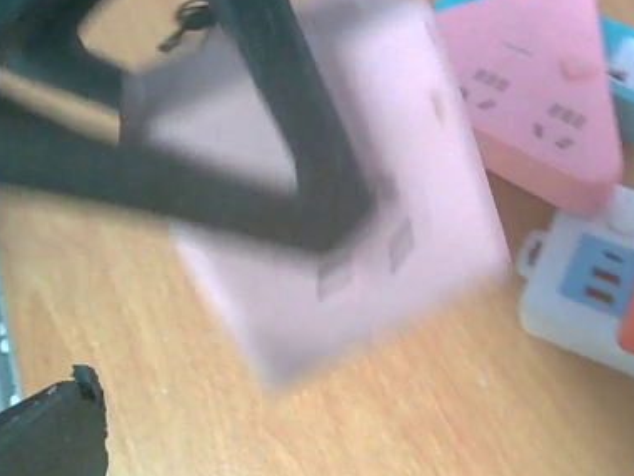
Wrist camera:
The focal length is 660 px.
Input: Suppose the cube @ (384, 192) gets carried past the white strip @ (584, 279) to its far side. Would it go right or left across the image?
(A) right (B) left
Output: A
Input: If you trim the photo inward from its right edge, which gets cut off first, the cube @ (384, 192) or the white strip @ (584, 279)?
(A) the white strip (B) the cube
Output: A
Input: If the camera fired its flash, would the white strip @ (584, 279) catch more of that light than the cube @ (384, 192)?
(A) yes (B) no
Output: B
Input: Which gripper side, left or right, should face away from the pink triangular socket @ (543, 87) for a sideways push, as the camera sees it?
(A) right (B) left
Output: B
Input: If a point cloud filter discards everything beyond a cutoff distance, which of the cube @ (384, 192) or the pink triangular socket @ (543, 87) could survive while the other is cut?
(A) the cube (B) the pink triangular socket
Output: A
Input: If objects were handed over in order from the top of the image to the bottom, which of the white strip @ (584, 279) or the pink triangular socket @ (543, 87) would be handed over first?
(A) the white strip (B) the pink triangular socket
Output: B
